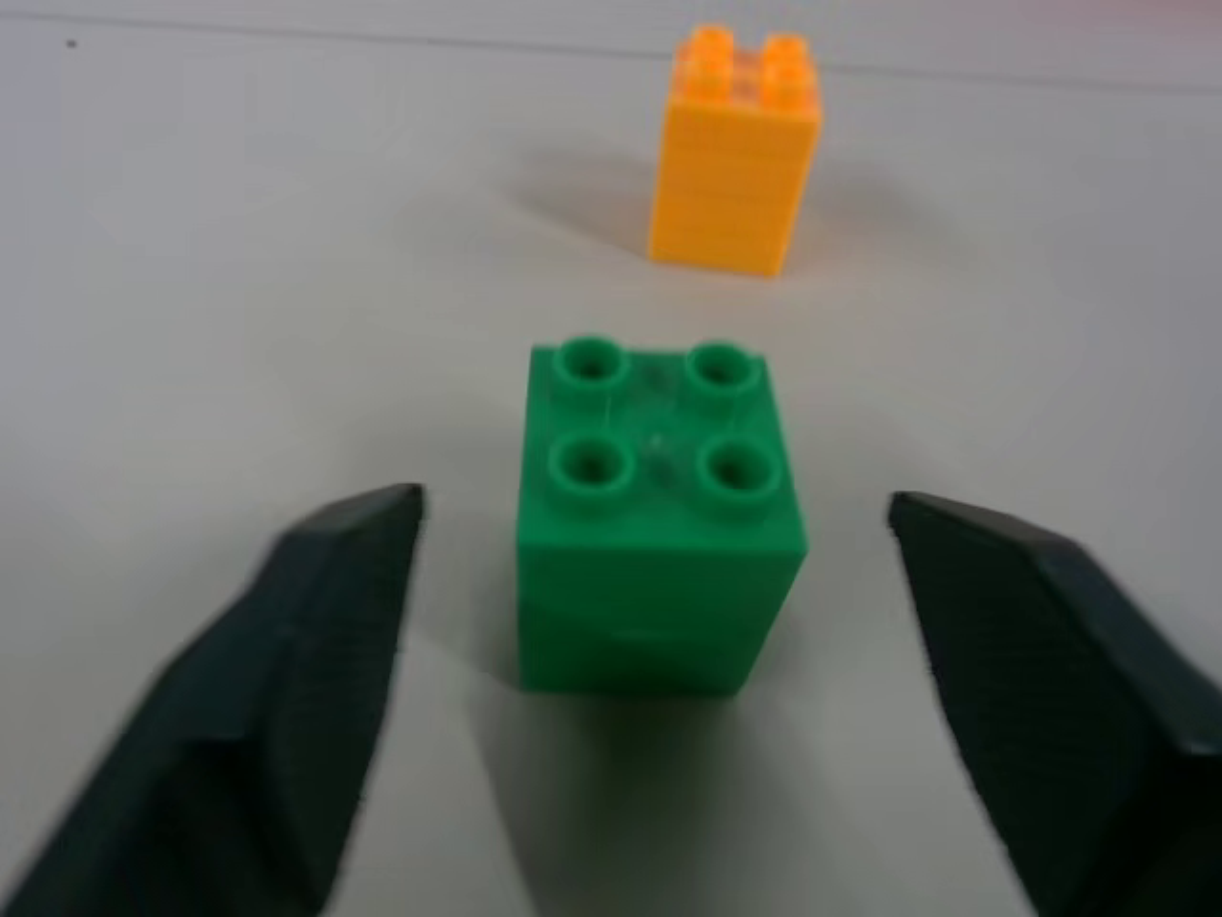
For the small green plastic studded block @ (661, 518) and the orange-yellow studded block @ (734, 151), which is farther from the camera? orange-yellow studded block
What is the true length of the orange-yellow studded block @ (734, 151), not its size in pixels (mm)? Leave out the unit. 50
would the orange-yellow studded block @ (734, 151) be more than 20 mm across Yep
